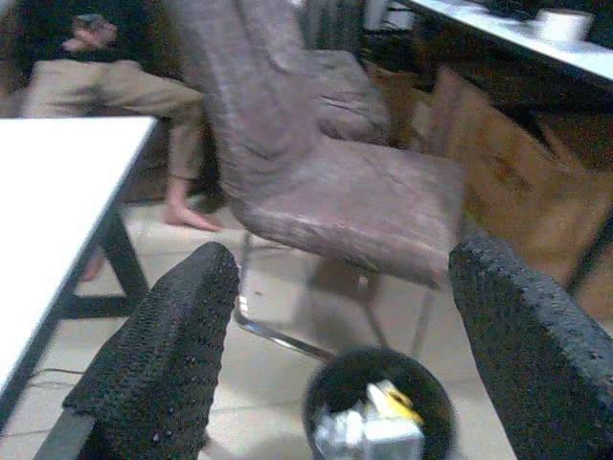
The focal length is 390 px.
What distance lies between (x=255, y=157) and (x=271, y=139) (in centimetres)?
7.5

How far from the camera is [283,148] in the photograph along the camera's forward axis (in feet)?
2.810

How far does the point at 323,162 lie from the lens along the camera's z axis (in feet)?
2.989

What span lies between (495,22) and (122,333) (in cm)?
103.1

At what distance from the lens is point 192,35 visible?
0.614 m

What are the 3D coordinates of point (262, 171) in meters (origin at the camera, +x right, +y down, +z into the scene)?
(-0.095, -0.120, 0.795)

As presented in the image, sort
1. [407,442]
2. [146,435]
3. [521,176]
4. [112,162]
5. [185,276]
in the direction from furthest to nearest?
[521,176], [407,442], [112,162], [185,276], [146,435]

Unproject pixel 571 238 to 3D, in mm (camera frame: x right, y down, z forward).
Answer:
(571, 17, 851)

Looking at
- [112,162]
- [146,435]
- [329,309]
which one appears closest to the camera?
[146,435]

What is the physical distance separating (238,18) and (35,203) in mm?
539

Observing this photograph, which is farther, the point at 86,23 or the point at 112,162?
the point at 86,23

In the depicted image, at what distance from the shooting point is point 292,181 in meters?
0.847

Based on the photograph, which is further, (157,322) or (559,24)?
(559,24)

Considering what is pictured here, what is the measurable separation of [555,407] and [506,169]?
0.967m

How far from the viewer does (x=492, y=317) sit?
81 millimetres

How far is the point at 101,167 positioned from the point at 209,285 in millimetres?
336

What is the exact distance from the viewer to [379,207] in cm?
78.1

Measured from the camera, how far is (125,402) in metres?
0.056

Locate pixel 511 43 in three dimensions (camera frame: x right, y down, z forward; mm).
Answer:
(394, -365, 759)

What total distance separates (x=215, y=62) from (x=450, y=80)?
78.6 centimetres

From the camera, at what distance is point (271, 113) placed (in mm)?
814

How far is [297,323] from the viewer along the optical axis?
41.43 inches

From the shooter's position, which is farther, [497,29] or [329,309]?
[329,309]
